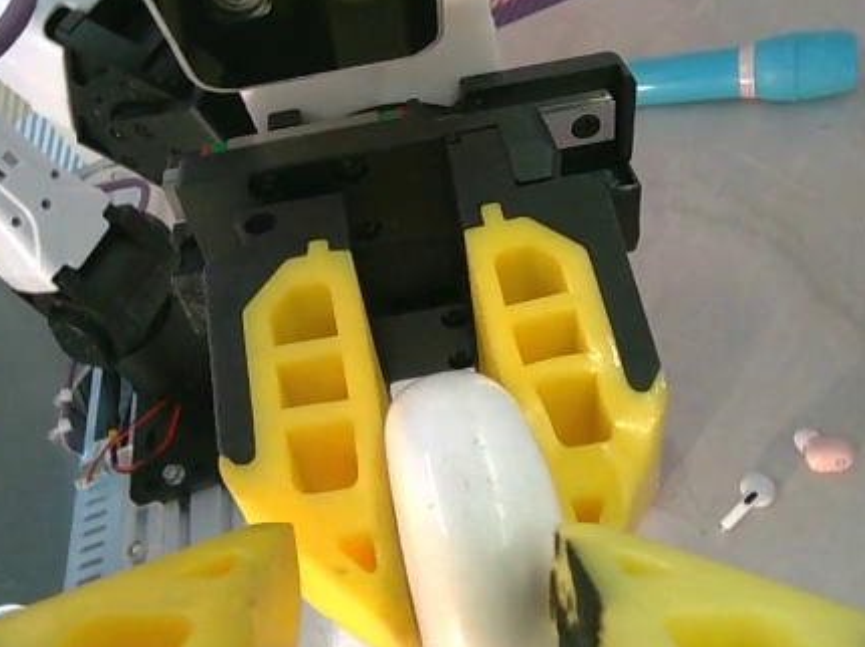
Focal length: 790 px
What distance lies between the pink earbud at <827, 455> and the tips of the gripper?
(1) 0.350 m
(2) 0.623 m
1
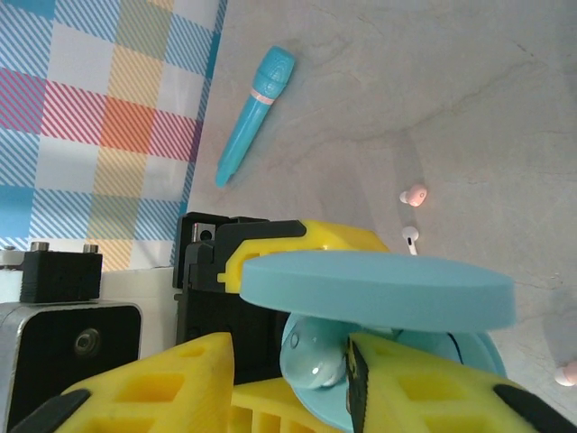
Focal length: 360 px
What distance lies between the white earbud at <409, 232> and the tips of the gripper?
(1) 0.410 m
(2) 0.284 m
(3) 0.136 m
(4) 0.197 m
2
